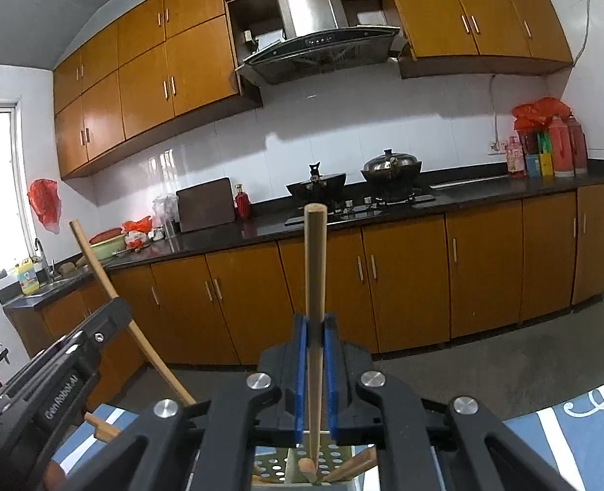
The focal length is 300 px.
foreground pick, pixel (114, 376) vs pixel (514, 407): pixel (514, 407)
3D dist pixel (514, 407) to pixel (460, 177): 1.33 metres
pixel (460, 177) distance from lens: 1.62 metres
estimated 3D distance, pixel (318, 306) to pixel (298, 108): 1.82 metres
d(pixel (114, 376), pixel (406, 186)): 1.99 metres
pixel (67, 330) distance to camera: 1.19 metres
pixel (406, 186) depth value: 1.44 metres
farther from viewpoint pixel (318, 306) vs pixel (298, 108): pixel (298, 108)
